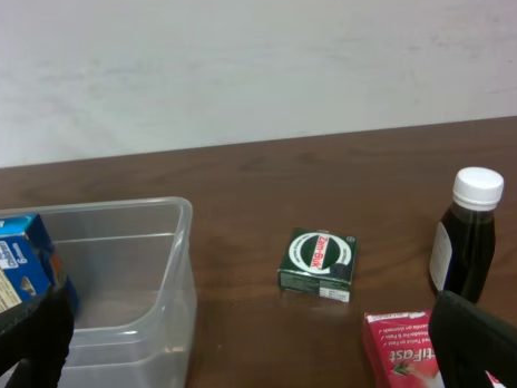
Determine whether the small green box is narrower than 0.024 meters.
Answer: No.
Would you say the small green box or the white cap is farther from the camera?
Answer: The small green box.
